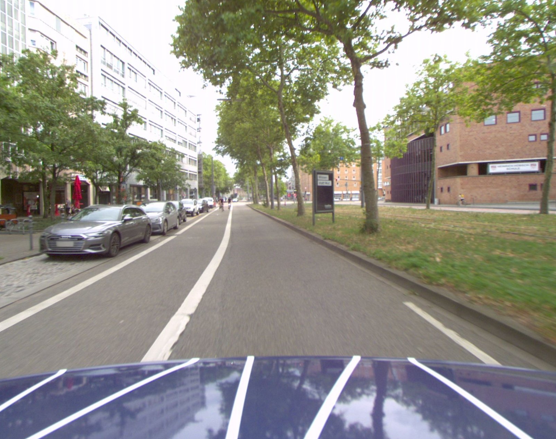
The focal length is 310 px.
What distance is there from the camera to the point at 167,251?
10.2 m

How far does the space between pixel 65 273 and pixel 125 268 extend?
4.42 ft

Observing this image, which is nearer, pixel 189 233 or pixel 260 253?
pixel 260 253

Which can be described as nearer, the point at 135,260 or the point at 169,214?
the point at 135,260

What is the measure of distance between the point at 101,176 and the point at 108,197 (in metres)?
14.3

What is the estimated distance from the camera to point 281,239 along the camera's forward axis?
12.1m

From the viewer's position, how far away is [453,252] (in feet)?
25.8

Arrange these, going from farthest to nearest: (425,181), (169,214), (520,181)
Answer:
(425,181)
(520,181)
(169,214)

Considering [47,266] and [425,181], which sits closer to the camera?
[47,266]

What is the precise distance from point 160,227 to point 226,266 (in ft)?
22.8

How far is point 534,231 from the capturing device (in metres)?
13.4

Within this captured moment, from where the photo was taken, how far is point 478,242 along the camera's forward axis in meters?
9.04

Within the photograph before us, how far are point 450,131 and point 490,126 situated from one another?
5.09 m

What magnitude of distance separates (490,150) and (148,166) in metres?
46.0

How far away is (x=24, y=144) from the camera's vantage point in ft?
48.9

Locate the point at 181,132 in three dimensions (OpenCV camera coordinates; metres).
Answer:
(-19.46, -17.14, 59.49)

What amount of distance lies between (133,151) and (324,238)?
53.5 ft

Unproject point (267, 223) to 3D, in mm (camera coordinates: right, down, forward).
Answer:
(-766, 237, 19124)

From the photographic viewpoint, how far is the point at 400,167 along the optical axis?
64336 mm

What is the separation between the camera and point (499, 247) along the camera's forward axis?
28.8ft

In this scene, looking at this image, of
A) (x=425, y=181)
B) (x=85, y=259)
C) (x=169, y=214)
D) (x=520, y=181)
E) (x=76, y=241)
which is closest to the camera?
(x=76, y=241)

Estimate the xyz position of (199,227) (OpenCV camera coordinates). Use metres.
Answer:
(-4.83, 0.44, 18.51)

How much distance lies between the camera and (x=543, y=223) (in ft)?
52.2
